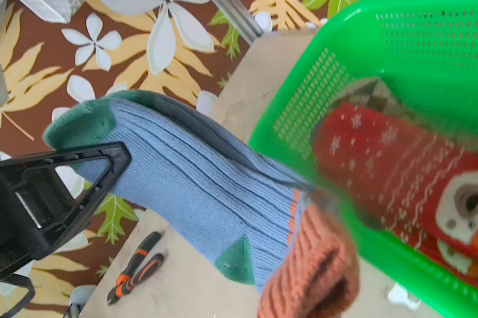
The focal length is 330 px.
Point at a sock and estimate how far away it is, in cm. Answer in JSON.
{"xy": [227, 196], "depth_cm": 21.6}
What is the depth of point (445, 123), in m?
0.365
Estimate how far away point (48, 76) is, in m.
0.599
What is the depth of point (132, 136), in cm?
23.5
